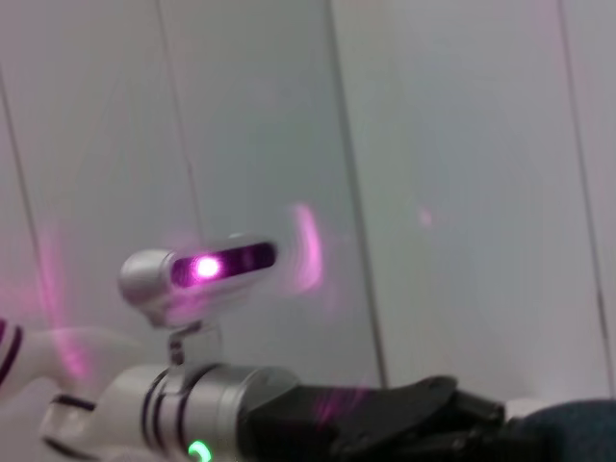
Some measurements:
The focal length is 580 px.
What is the true 3D distance from the surface at (x=13, y=447) to the surface at (x=302, y=24)? No need to be exact.
4 feet
please estimate depth for the surface at (x=248, y=61)
No need to be exact.
4 feet
Is the surface at (x=302, y=24) less than 2 feet out from the lens?
No
Ranking the surface at (x=497, y=176) and the surface at (x=249, y=227) by distance from the camera, which comes out farther?
The surface at (x=249, y=227)
